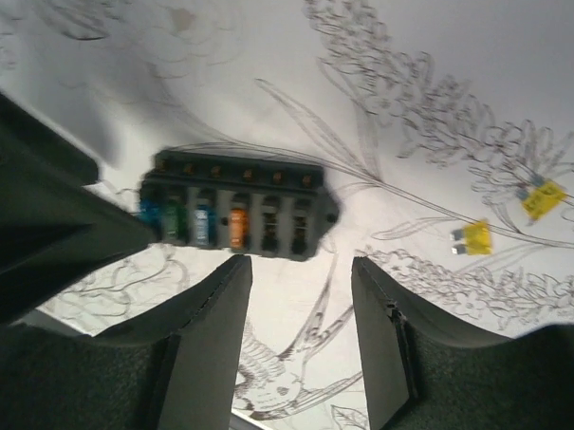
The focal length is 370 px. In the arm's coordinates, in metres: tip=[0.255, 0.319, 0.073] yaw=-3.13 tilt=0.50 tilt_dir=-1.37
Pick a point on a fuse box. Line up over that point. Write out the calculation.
Fuse box: pixel (268, 208)
Where the gripper would land: (303, 226)
Error right in the picture ≈ -0.017 m
Error up in the picture ≈ 0.010 m
Picture right, in the arm's axes = (cos(yaw), sin(yaw)) = (cos(-3.13), sin(-3.13)) = (-1.000, -0.012)
Picture up, in the arm's axes = (-sin(yaw), cos(yaw)) = (0.012, -1.000)
Move = error right × picture right + error up × picture up = -0.017 × (-1.000, -0.012) + 0.010 × (0.012, -1.000) = (0.017, -0.010) m
Target = tip + move = (0.255, 0.319) + (0.017, -0.010) = (0.272, 0.309) m
Length of the move = √(0.017² + (-0.010)²) = 0.01972 m
Lined up before moving (within 0.02 m)? 0.01972 < 0.02, so yes
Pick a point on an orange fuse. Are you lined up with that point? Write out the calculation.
Orange fuse: pixel (239, 219)
Where the gripper would land: (303, 226)
Error right in the picture ≈ -0.031 m
Error up in the picture ≈ 0.005 m
Picture right, in the arm's axes = (cos(yaw), sin(yaw)) = (cos(-3.13), sin(-3.13)) = (-1.000, -0.012)
Picture up, in the arm's axes = (-sin(yaw), cos(yaw)) = (0.012, -1.000)
Move = error right × picture right + error up × picture up = -0.031 × (-1.000, -0.012) + 0.005 × (0.012, -1.000) = (0.031, -0.005) m
Target = tip + move = (0.255, 0.319) + (0.031, -0.005) = (0.286, 0.314) m
Length of the move = √(0.031² + (-0.005)²) = 0.031 m
Lined up (within 0.02 m)? 0.031 ≥ 0.02, so no
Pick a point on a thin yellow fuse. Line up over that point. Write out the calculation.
Thin yellow fuse: pixel (541, 202)
Where the gripper would land: (303, 226)
Error right in the picture ≈ 0.121 m
Error up in the picture ≈ 0.009 m
Picture right, in the arm's axes = (cos(yaw), sin(yaw)) = (cos(-3.13), sin(-3.13)) = (-1.000, -0.012)
Picture up, in the arm's axes = (-sin(yaw), cos(yaw)) = (0.012, -1.000)
Move = error right × picture right + error up × picture up = 0.121 × (-1.000, -0.012) + 0.009 × (0.012, -1.000) = (-0.121, -0.010) m
Target = tip + move = (0.255, 0.319) + (-0.121, -0.010) = (0.134, 0.309) m
Length of the move = √((-0.121)² + (-0.010)²) = 0.121 m
Lined up before moving (within 0.02 m)? 0.121 ≥ 0.02, so no
